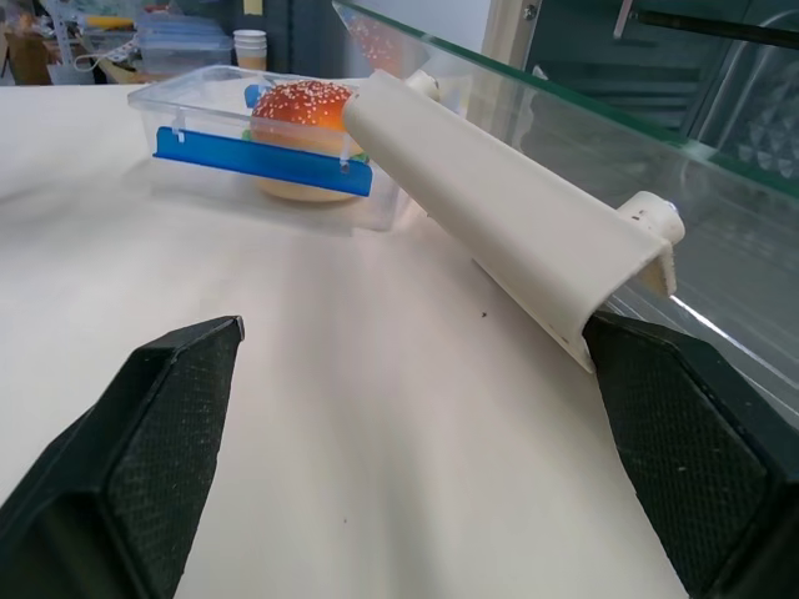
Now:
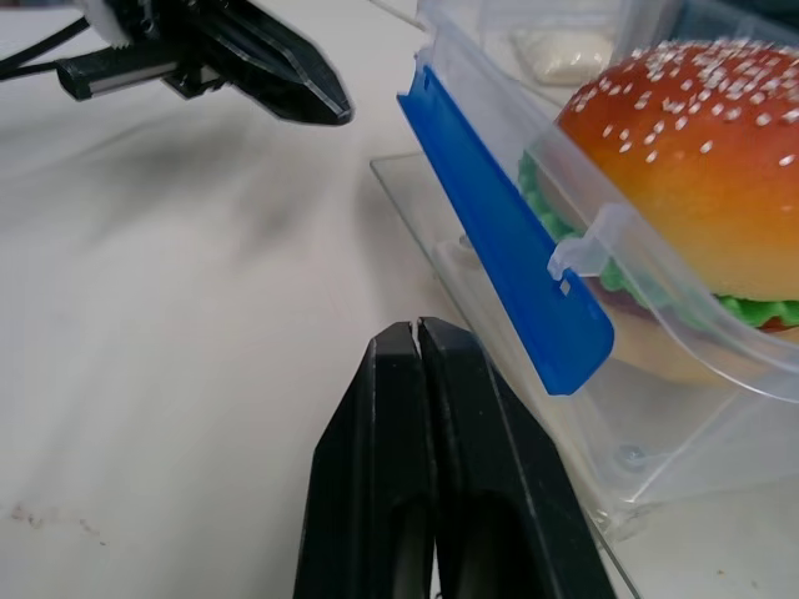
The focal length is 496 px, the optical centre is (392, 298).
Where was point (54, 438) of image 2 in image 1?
out of view
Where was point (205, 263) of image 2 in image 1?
[58, 355]
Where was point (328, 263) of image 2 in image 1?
hidden
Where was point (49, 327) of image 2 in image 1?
out of view
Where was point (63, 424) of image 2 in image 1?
out of view
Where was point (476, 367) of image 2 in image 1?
on the gripper
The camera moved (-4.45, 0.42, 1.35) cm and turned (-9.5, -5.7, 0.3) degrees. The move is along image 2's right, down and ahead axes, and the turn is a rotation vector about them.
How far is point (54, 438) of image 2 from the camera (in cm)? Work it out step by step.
In image 1: out of view, so can't triangulate
Estimated depth ≈ 16.7 cm
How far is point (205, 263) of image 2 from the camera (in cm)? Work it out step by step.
In image 1: (58, 355)
Lens distortion: small
With the camera's turn undone = (58, 355) rotated by (9.5, 5.7, -0.3) degrees = (127, 273)
Disparity in x = 127 − 205 = -78 px
Pixels from centre = 127 − 392 = -265 px
Depth = (focal length × move right − pixels from centre × move ahead) ÷ disparity = (496 × (-4.45) − (-265) × 1.35) ÷ (-78) = (-2207.2 − (-357.75)) ÷ (-78) = -1849.45 ÷ (-78) = 23.7 cm
